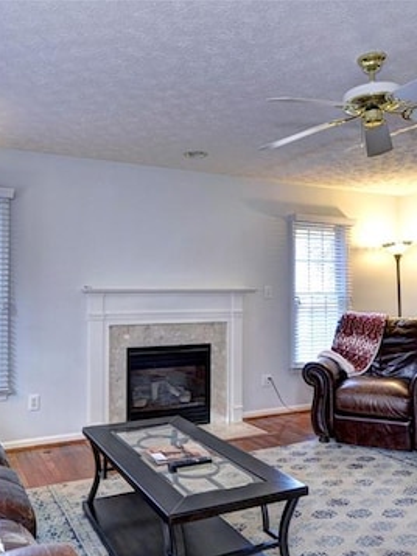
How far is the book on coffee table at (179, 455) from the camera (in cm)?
236.3
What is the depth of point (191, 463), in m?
2.252
